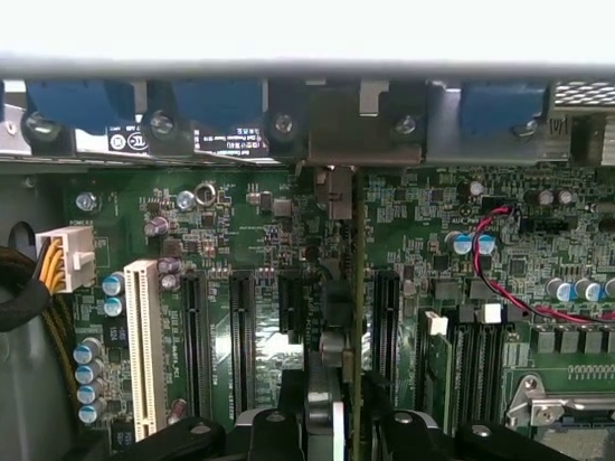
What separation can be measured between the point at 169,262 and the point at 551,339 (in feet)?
0.545

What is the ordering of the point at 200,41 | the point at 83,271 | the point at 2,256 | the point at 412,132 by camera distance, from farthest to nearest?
the point at 83,271, the point at 2,256, the point at 412,132, the point at 200,41

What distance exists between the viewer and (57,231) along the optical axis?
0.550ft

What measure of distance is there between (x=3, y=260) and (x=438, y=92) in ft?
0.483

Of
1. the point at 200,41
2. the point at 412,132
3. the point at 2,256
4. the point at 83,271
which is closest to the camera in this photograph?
the point at 200,41

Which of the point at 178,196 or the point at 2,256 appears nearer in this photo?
the point at 2,256

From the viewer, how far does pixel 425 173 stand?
0.184 meters

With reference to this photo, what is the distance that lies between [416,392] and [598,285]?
89mm

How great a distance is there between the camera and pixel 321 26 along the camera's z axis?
3.3cm

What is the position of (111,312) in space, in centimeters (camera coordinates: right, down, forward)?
(-8.2, 3.4, 18.2)

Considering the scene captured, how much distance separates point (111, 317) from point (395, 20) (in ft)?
0.610

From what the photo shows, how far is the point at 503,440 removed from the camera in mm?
94

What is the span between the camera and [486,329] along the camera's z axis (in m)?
0.185

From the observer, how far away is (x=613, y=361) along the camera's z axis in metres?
0.194

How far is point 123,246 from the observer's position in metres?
0.186

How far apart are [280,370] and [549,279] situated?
124 mm

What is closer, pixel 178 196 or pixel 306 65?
pixel 306 65

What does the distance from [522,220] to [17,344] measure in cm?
20.6

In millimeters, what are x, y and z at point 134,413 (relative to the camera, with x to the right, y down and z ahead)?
(-72, 77, 181)

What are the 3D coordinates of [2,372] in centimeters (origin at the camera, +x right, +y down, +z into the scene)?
(-11.0, 5.1, 15.7)

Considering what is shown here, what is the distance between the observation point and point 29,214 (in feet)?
0.566

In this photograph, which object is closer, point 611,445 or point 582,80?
point 582,80

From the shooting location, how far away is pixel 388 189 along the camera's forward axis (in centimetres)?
18.5
